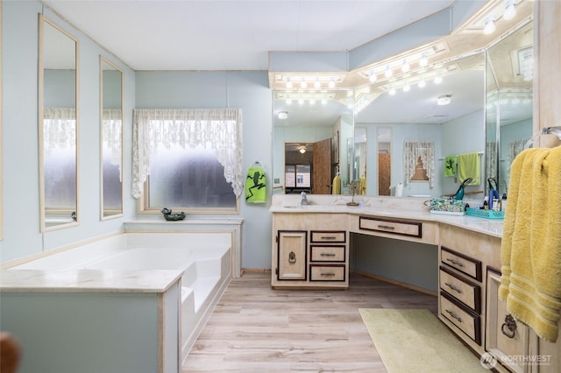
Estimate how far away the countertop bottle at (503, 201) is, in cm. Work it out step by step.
Endpoints: (505, 192), (502, 211)
Real span ≈ 14.4 cm
Apparent span = √((505 - 502)² + (211 - 192)²) = 19 px
Focal length ≈ 250 px
Distance = focal length × real span / apparent span = 250 × 14.4 / 19 = 189.5 cm
